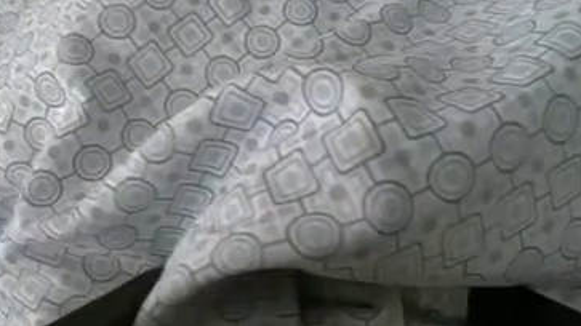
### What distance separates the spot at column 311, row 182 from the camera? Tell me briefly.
The estimated depth of the spot at column 311, row 182 from the camera is 82 millimeters.

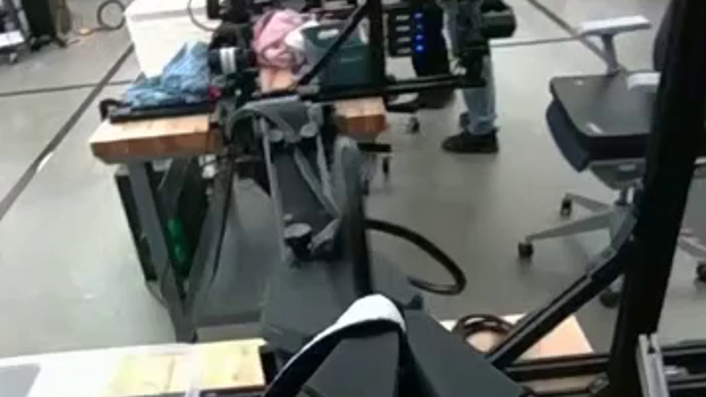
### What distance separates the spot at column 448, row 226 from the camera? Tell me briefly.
The estimated depth of the spot at column 448, row 226 from the camera is 2825 millimeters.

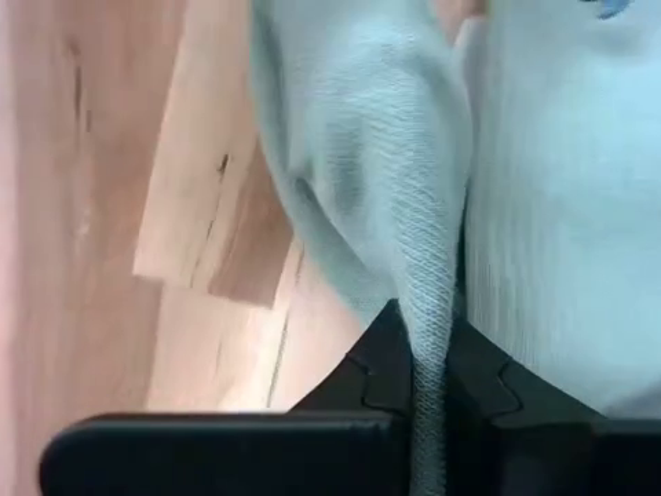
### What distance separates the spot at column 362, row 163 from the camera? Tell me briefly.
The estimated depth of the spot at column 362, row 163 from the camera is 105 millimeters.

